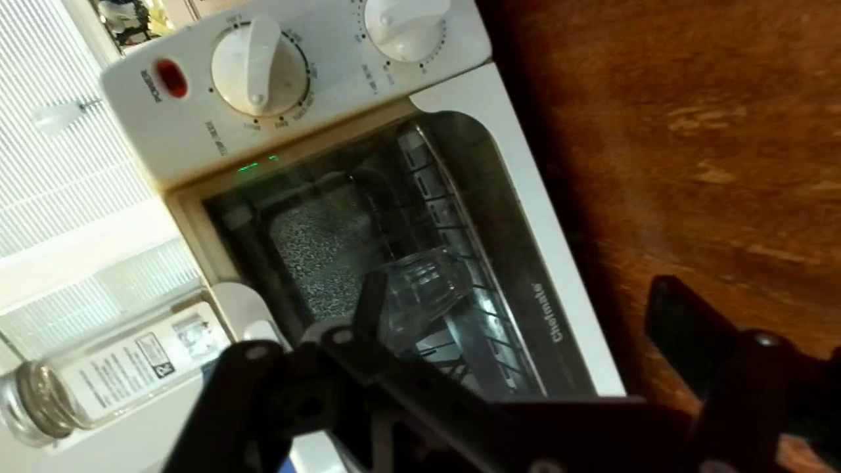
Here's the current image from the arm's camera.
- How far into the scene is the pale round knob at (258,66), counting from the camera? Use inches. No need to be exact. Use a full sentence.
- The depth of the pale round knob at (258,66) is 8 inches.
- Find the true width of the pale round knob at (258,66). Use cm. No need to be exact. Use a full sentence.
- A gripper closing on the pale round knob at (258,66) needs an opening of about 4 centimeters.
